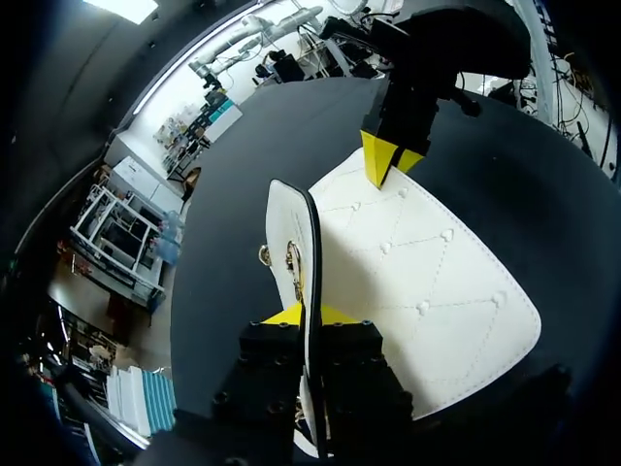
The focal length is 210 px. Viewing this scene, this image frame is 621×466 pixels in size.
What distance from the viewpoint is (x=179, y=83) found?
11.264 feet

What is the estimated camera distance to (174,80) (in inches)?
129.81

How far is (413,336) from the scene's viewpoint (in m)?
0.09

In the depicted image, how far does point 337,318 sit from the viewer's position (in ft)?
0.31

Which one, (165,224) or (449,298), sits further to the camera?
(165,224)

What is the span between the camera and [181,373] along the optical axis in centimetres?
23.2

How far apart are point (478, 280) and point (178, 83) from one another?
6.15 meters

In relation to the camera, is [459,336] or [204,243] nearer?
[459,336]

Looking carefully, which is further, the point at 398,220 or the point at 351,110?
the point at 351,110

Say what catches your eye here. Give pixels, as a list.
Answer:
- gold clasp (292,259)

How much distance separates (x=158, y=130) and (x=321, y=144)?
611.7 centimetres

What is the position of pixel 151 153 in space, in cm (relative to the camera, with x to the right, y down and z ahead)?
(-428.9, -208.8, 403.6)

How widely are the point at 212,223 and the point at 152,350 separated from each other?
10.324 ft

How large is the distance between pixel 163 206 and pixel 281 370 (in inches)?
190.95

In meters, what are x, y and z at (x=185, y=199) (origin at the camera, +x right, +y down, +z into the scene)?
(-3.154, -0.799, 4.481)

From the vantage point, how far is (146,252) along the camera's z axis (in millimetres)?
2851

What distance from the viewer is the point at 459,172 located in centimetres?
16.2

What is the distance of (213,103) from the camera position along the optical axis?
12.764 ft
